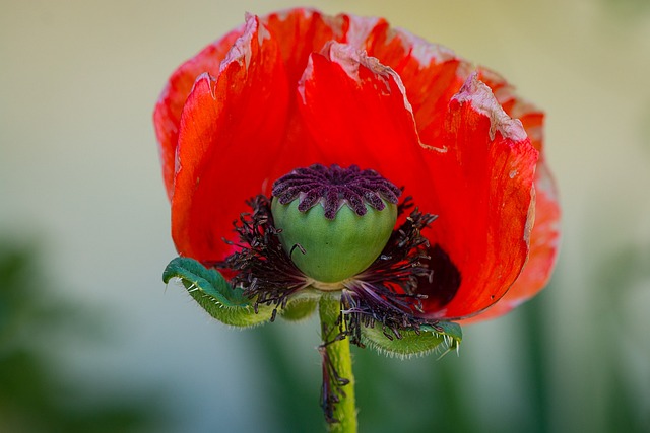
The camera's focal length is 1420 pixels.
Relative to the camera, the poppy seed capsule sits at a depth of 26.8 centimetres.
distance from the poppy seed capsule seen at (334,219) to the red poppy flower seen at (365,128) is roughly 2.9 centimetres
Measured from the camera, the red poppy flower is 28.9 centimetres away.
The depth of the point at (226,129) is 28.3 centimetres.
